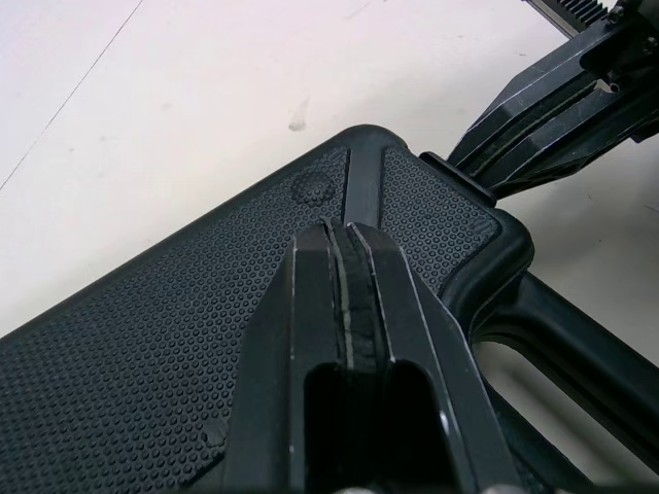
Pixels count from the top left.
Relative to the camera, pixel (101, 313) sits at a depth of 109mm.
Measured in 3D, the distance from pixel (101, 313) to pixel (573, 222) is 167mm.
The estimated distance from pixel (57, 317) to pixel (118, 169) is 125mm.
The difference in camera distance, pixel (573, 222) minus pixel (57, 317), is 46mm.
